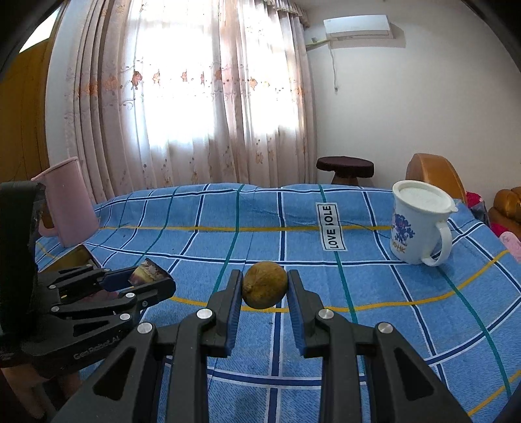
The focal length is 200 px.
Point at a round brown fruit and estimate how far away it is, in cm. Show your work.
Pixel: (264, 284)
Edge pixels: (264, 261), (264, 308)
Span in the image = 308 - 261 = 47 px
Real span: about 2.6 cm
Depth = focal length * real span / span in the image = 200 * 2.6 / 47 = 11.1 cm
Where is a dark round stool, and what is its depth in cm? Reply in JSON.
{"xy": [348, 169], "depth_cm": 174.0}
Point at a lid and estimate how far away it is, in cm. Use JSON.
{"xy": [422, 196], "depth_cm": 20.8}
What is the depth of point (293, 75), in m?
1.72
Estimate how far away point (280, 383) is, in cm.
11.8
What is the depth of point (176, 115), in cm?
105.2
